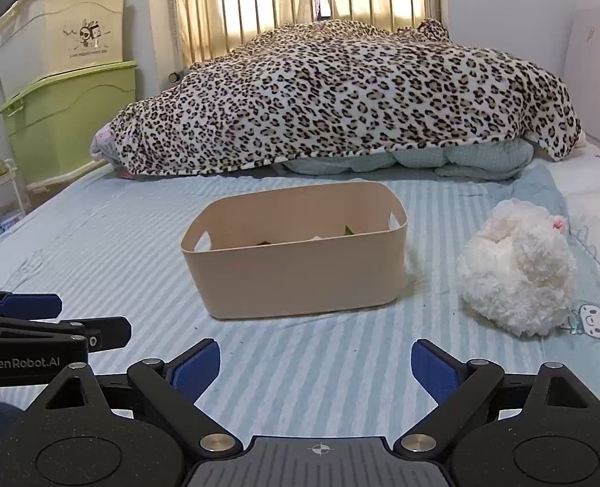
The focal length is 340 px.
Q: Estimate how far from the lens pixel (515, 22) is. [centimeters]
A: I'd say 99.2 cm.
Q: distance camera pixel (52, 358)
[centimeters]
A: Roughly 11.0 cm.
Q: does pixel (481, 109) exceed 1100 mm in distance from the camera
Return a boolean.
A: False
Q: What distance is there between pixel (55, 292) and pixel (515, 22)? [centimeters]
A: It comes to 177.4 cm.
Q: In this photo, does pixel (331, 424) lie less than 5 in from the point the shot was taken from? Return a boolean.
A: False
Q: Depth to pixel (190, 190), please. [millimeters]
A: I'd estimate 922 mm.
